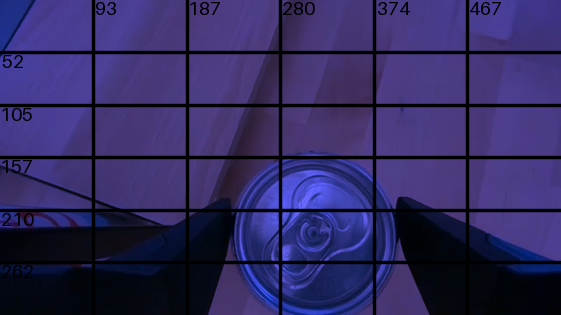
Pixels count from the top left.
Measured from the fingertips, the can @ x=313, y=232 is 14 millimetres away.
